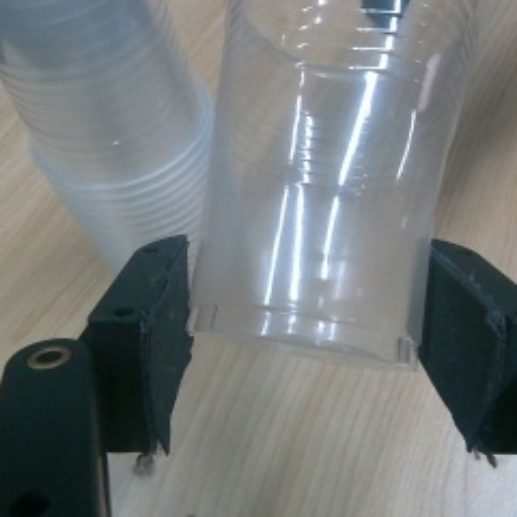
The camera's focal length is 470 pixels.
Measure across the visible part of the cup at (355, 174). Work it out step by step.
Actual size ≈ 4.4 cm
Edge pixels: (211, 157), (438, 185)
Size in pixels = √((438 − 211)² + (185 − 157)²) = 229 px
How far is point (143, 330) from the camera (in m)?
0.072
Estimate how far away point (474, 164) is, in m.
0.262
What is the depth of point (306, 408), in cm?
20.0
